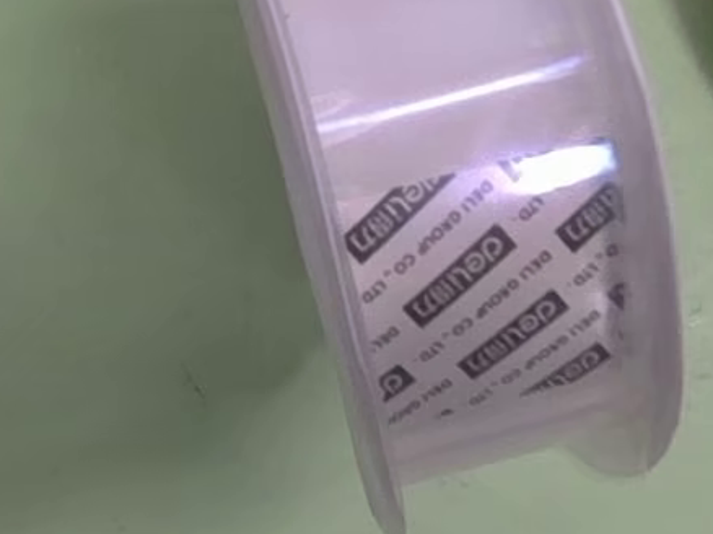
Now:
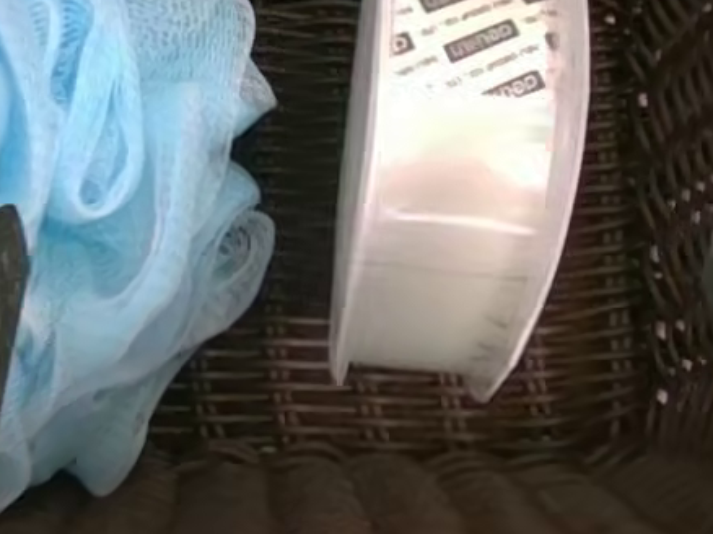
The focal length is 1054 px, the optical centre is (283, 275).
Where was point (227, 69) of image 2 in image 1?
out of view
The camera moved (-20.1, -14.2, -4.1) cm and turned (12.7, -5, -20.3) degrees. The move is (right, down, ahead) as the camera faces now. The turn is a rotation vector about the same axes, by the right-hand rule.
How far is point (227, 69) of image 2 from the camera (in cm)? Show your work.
Match in image 1: out of view, so can't triangulate
Estimated depth ~ 21.2 cm
